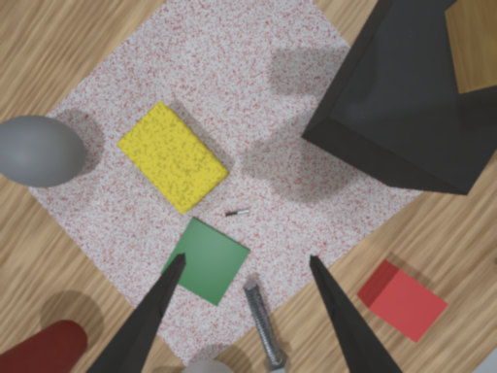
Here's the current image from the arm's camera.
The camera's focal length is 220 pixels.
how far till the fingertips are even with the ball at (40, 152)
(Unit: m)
That'd be 0.086 meters.
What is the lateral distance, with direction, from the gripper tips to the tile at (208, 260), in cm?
Probably 4.3 centimeters left.
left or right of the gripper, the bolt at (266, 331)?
Right!
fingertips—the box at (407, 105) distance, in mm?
It measures 140 millimeters.
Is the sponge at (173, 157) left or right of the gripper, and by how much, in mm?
70 millimeters left or so.
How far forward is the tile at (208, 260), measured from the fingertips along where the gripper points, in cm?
Around 10.8 centimeters forward.
